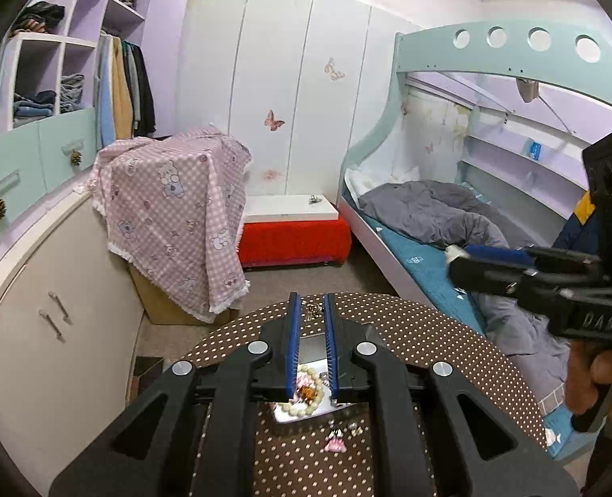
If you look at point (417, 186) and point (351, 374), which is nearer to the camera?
point (351, 374)

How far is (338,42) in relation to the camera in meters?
1.128

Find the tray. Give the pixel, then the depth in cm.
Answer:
(311, 347), 27.4 cm

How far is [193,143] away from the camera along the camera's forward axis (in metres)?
0.872

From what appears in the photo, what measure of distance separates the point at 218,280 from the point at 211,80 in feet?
3.718

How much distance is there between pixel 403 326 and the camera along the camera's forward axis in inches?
14.31

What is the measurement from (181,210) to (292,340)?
0.835 m

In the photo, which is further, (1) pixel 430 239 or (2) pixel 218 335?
(1) pixel 430 239

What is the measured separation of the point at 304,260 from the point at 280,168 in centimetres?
60.9

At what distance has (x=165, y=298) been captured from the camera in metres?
0.987

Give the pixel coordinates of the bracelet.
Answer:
(307, 393)

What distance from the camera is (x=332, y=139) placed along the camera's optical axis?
4.919ft

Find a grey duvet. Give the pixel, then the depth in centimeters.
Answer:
(443, 216), 113.9 centimeters

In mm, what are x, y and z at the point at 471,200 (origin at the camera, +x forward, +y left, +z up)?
(1337, -1081, 310)

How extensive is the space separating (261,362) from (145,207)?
0.897m

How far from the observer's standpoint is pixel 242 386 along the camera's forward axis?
6.3 centimetres

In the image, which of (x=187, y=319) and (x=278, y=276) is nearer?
(x=187, y=319)

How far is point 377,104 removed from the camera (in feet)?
4.635

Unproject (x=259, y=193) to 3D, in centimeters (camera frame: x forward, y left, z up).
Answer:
(159.1, 30.7, 36.4)

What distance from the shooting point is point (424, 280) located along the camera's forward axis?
92.9 cm
